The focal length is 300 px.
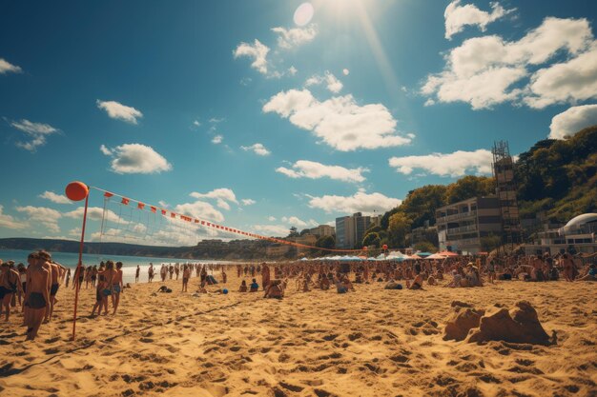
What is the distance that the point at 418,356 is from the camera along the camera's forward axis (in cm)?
393

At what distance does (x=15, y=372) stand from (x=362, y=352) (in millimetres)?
4205

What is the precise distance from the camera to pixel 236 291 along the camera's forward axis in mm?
12555

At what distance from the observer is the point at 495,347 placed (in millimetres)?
3793

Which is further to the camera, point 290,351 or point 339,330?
point 339,330

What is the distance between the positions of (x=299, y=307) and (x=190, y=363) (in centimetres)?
435

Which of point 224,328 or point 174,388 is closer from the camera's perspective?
point 174,388

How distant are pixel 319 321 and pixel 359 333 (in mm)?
1314

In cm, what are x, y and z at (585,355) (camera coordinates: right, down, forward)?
(302, 166, 318)

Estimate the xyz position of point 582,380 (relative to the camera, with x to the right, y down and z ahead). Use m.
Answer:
(2.53, 1.63, 2.70)

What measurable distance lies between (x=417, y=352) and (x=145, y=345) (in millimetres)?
4027

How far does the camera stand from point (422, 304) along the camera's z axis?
7.63 m

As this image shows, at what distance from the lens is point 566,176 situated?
4669cm

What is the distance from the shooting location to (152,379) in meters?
3.39

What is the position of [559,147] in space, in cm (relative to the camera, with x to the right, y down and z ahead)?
(4393, -867, 5088)

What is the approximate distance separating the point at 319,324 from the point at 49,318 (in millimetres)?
5479

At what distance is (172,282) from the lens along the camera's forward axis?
20.1m

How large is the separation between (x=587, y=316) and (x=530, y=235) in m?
41.1

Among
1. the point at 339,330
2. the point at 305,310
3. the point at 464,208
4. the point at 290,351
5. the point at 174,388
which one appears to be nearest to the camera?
the point at 174,388

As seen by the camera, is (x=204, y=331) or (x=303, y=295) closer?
(x=204, y=331)

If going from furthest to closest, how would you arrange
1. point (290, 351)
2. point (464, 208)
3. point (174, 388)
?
point (464, 208) > point (290, 351) > point (174, 388)

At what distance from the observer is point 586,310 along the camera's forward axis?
18.5ft

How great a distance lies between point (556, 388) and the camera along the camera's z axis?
8.70 feet
